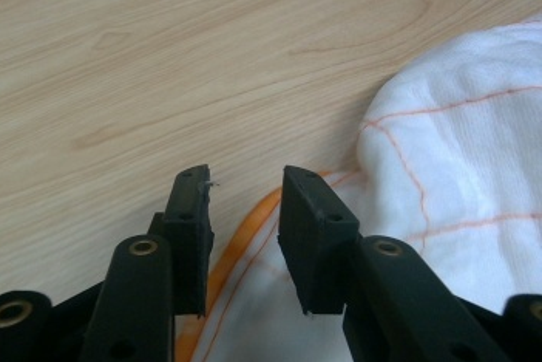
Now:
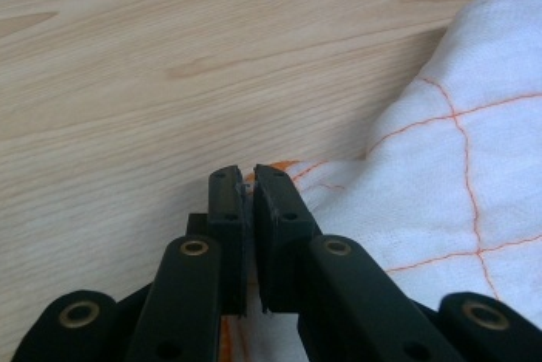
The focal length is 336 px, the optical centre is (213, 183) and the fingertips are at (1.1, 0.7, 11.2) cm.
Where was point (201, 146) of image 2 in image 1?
[101, 211]
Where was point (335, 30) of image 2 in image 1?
[229, 87]
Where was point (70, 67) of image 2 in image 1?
out of view
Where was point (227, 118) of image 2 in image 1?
[128, 181]
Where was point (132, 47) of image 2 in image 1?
[42, 121]
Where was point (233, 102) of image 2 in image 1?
[134, 166]
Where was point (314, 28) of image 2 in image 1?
[209, 87]
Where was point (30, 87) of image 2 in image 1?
out of view
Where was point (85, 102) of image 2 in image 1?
out of view
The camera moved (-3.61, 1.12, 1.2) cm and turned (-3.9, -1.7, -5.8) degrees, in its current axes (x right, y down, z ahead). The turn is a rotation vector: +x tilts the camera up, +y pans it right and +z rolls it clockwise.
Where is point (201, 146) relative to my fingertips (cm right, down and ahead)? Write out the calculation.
Same point in image 1: (101, 211)
Lens distortion: small
Corrected for the turn = (101, 211) rotated by (3.9, 1.7, 5.8) degrees = (111, 177)
Disparity in x = 111 - 201 = -90 px
Pixels from centre = 111 - 213 = -102 px
Depth = (focal length * move right - pixels from centre * move ahead) / disparity = (336 * (-3.61) - (-102) * 1.2) / (-90) = (-1212.96 - (-122.4)) / (-90) = -1090.56 / (-90) = 12.1 cm
Right of the camera = (x - centre x) * depth / focal length = (201 - 213) * 12.1 / 336 = -0.4 cm
Down from the camera = (y - centre y) * depth / focal length = (146 - 183) * 12.1 / 336 = -1.3 cm
Offset = (right, down, depth) - fingertips = (-0.4, -1.3, 12.1) - (1.1, 0.7, 11.2) = (-1.5, -2.0, 0.9) cm
Between the fingers? maybe
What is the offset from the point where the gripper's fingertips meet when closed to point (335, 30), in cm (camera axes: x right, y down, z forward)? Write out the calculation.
Same point in image 1: (229, 87)
Lens distortion: small
Corrected for the turn = (229, 87) rotated by (3.9, 1.7, 5.8) degrees = (250, 64)
Disparity in x = 250 - 335 = -85 px
Pixels from centre = 250 - 213 = 37 px
Depth = (focal length * move right - pixels from centre * move ahead) / disparity = (336 * (-3.61) - 37 * 1.2) / (-85) = (-1212.96 - 44.4) / (-85) = -1257.36 / (-85) = 14.8 cm
Right of the camera = (x - centre x) * depth / focal length = (335 - 213) * 14.8 / 336 = 5.4 cm
Down from the camera = (y - centre y) * depth / focal length = (30 - 183) * 14.8 / 336 = -6.7 cm
Offset = (right, down, depth) - fingertips = (5.4, -6.7, 14.8) - (1.1, 0.7, 11.2) = (4.3, -7.4, 3.6) cm
Between the fingers? no
